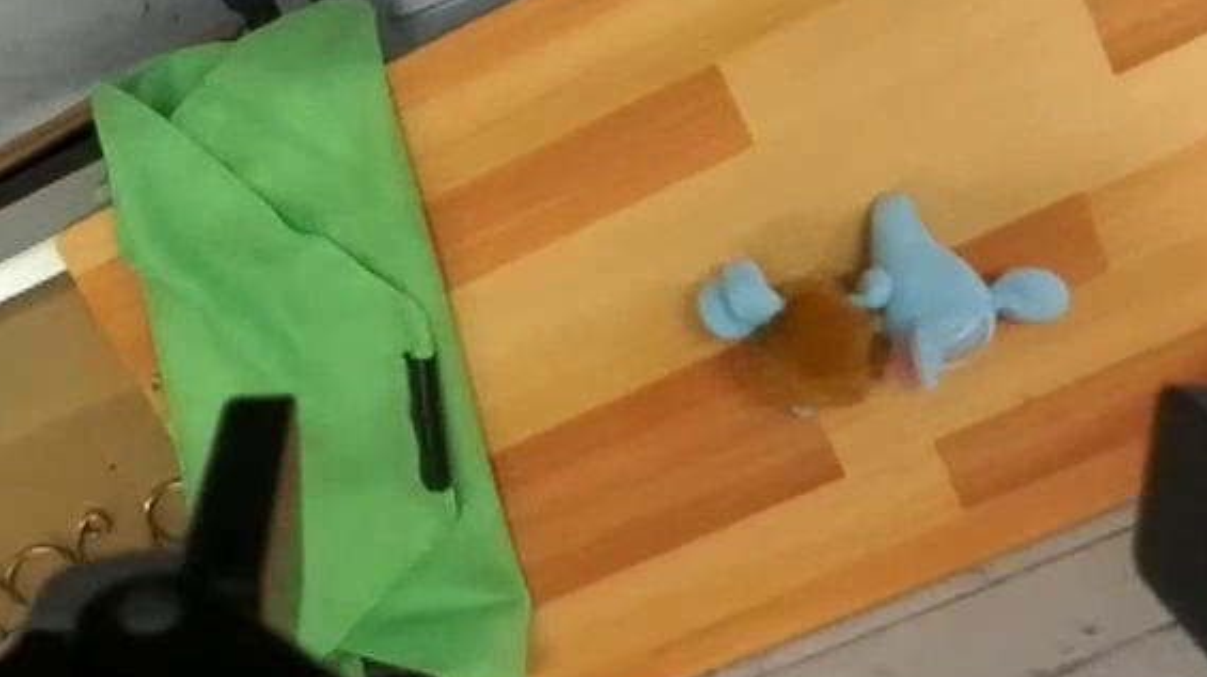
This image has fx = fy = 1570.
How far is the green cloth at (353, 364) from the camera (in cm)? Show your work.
Real size ≈ 10.1 cm
Opposite edges: (172, 413), (457, 337)
Size in pixels = √((457 − 172)² + (413 − 337)²) = 295 px
Distance from the camera = focal length × real size / size in pixels = 1570 × 10.1 / 295 = 53.8 cm
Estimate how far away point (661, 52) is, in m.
0.493
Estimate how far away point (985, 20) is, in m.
0.482
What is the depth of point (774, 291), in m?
0.510
